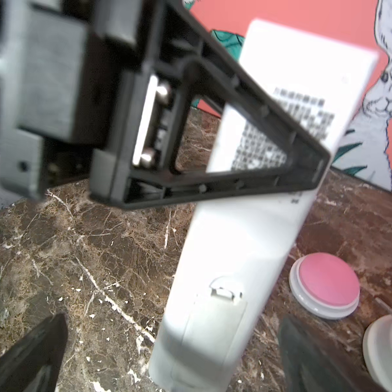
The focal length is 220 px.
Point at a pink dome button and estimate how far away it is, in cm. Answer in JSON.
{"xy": [324, 285], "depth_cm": 30.0}
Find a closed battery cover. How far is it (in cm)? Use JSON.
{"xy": [213, 325], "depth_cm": 11.3}
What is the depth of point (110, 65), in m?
0.07
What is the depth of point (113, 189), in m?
0.08
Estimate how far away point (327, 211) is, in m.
0.41
